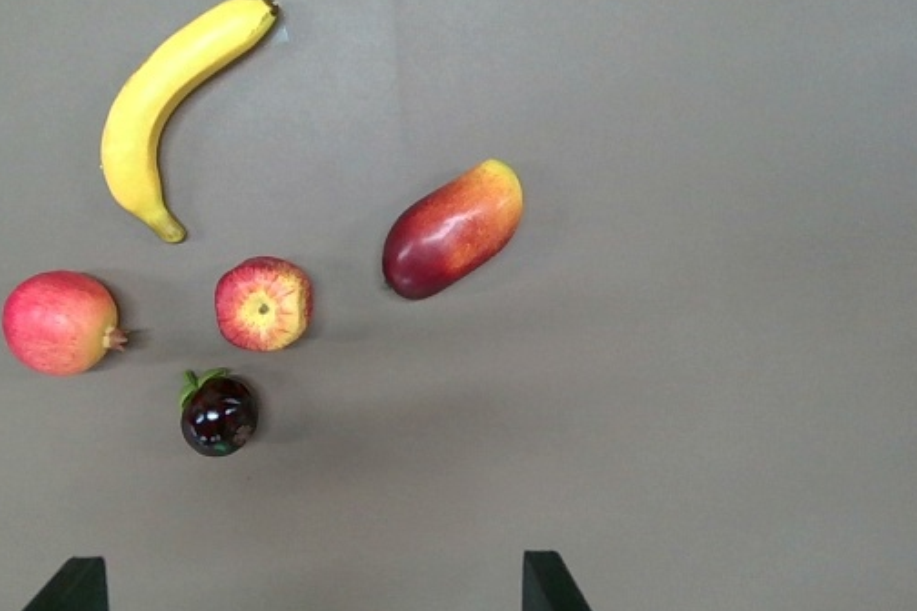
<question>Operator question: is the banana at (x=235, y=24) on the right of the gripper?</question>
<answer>No.</answer>
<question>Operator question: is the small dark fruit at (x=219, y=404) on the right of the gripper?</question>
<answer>No.</answer>
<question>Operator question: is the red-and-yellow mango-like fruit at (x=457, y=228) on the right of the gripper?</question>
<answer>Yes.</answer>
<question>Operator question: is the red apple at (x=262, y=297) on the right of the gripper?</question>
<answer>No.</answer>
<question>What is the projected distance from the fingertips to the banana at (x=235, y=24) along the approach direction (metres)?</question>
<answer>0.340m.</answer>
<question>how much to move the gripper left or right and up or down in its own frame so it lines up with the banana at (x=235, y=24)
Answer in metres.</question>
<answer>Left 0.079m, up 0.226m.</answer>
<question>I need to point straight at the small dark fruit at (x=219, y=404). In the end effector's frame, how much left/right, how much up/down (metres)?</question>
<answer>Left 0.098m, down 0.044m.</answer>
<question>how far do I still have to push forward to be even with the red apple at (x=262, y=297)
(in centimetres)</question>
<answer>33.4cm.</answer>
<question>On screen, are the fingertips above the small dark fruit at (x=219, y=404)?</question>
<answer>No.</answer>
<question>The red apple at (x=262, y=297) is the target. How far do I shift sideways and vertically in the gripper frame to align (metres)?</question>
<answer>Left 0.061m, up 0.038m.</answer>
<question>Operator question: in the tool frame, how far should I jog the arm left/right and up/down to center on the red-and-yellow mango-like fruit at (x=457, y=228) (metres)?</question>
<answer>Right 0.075m, up 0.086m.</answer>
